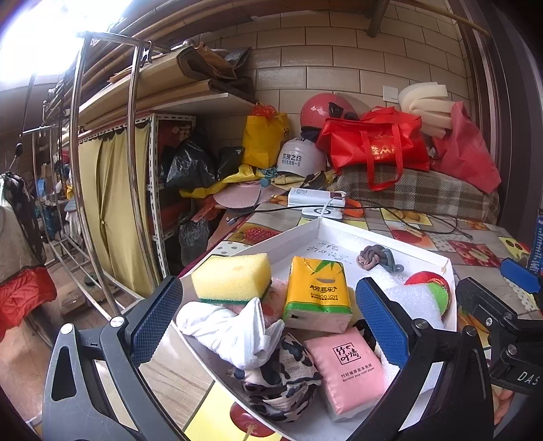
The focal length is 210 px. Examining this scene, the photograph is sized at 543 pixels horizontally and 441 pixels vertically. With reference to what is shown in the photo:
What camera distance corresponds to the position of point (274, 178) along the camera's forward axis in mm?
846

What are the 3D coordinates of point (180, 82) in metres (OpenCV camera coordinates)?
(-0.296, -0.466, 0.539)

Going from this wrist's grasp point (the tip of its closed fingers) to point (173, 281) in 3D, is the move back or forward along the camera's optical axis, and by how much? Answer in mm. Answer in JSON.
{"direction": "back", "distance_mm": 30}

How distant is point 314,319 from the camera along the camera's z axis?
14.3 cm

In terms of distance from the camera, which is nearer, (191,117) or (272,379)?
(272,379)

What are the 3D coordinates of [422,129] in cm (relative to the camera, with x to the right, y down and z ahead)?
(63.3, -38.0, 62.7)

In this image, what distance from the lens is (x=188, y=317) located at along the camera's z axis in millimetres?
137

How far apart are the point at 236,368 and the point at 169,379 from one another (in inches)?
2.55

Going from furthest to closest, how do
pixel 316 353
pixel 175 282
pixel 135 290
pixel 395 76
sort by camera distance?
pixel 135 290 > pixel 395 76 > pixel 316 353 > pixel 175 282

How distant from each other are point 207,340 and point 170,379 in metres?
0.061

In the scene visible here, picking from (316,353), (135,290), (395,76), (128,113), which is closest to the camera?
(316,353)

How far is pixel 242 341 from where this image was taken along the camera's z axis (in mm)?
110

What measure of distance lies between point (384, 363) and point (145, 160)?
0.976 m

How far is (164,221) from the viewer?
913mm

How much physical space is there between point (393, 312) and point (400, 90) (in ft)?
3.743

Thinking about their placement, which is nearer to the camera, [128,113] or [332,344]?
[332,344]

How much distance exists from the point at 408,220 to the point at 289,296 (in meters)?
0.492

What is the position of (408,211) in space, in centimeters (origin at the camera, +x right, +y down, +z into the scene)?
(41.8, -3.2, 52.7)

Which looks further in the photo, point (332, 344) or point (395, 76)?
point (395, 76)

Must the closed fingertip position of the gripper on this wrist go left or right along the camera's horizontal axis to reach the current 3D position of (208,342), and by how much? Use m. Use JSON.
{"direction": "left", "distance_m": 0.042}

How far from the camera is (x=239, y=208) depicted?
30.76 inches

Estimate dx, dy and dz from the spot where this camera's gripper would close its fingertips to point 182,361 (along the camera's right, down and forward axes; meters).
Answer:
(-0.076, 0.088, 0.012)

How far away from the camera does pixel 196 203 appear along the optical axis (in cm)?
101.7

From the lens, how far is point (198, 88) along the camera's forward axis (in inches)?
21.78

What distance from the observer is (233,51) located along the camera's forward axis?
824mm

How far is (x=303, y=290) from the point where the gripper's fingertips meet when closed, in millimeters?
43

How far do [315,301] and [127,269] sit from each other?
4.150ft
